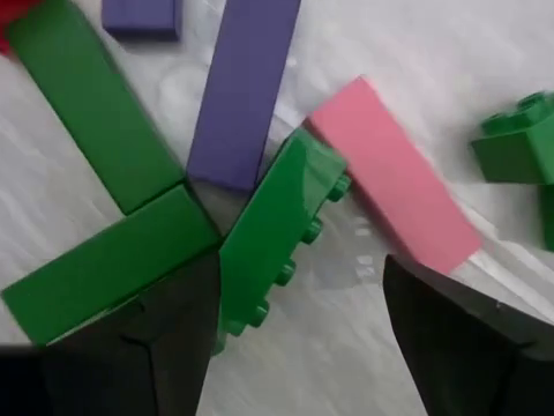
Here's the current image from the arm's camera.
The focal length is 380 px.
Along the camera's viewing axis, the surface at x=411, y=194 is 13.3 cm out.
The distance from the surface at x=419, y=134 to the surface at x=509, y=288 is 7.3 cm.
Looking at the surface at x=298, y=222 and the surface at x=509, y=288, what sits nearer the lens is the surface at x=298, y=222.
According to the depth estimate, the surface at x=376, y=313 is 15.3 cm from the camera.
